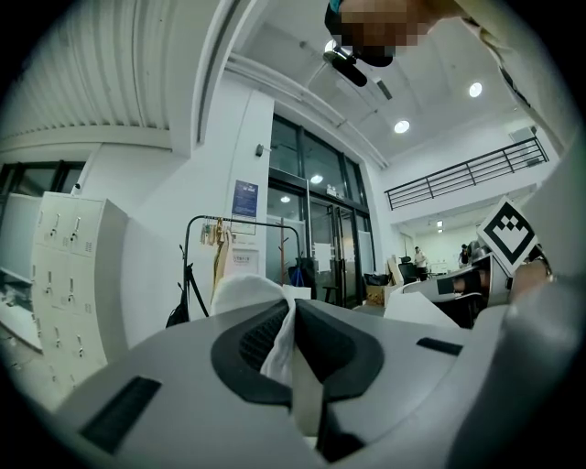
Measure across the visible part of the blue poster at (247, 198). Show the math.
Actual size ≈ 29.0 cm
Endpoints: (233, 197), (257, 200)
Size in pixels = √((257 − 233)² + (200 − 197)²) = 24 px
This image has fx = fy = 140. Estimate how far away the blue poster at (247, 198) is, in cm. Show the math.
Depth = focal length × actual size / size in pixels = 140 × 29.0 / 24 = 169.2 cm
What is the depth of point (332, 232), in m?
2.985
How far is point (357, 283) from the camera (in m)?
3.172
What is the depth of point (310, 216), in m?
2.589
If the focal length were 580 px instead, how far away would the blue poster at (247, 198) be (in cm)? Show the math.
Depth = focal length × actual size / size in pixels = 580 × 29.0 / 24 = 700.8 cm
